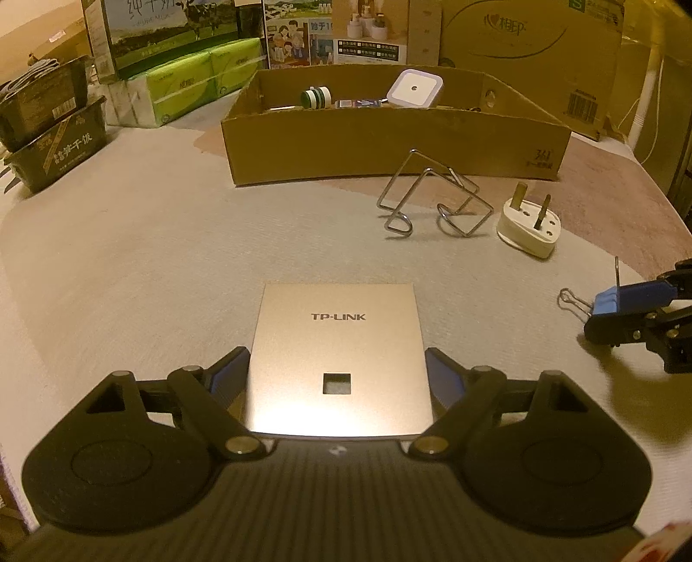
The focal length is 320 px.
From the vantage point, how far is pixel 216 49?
43.3 centimetres

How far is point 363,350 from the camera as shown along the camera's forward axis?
145 millimetres

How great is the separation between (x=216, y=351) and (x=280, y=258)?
2.99 inches

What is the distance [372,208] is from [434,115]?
95mm

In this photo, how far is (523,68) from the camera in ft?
1.284

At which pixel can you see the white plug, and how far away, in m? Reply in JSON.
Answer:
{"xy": [530, 225], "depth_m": 0.205}

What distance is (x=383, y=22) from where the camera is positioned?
35.4cm

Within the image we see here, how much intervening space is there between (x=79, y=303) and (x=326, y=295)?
0.191m

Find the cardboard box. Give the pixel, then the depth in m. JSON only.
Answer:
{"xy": [389, 147], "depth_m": 0.255}

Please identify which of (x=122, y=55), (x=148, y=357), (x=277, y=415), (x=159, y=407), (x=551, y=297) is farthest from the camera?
(x=122, y=55)

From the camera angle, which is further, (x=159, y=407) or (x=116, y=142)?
(x=116, y=142)

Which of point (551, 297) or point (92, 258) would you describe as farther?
point (92, 258)

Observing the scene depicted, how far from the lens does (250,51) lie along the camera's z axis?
1.604 ft

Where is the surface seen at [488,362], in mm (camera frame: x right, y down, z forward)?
(82, 48, 157)

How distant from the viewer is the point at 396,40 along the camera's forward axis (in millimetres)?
365

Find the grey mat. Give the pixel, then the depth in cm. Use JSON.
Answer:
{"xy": [152, 260], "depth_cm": 21.4}

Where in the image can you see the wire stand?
(433, 195)

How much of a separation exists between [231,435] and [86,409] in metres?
0.043

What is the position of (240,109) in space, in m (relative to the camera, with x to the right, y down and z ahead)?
(-0.094, -0.159, 0.272)

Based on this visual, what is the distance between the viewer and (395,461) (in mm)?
56

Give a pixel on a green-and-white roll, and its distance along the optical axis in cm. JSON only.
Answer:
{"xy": [317, 96], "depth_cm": 37.5}

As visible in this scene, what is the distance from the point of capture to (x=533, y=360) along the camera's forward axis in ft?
0.509

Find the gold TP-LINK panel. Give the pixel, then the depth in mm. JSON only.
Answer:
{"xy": [337, 346], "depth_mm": 147}
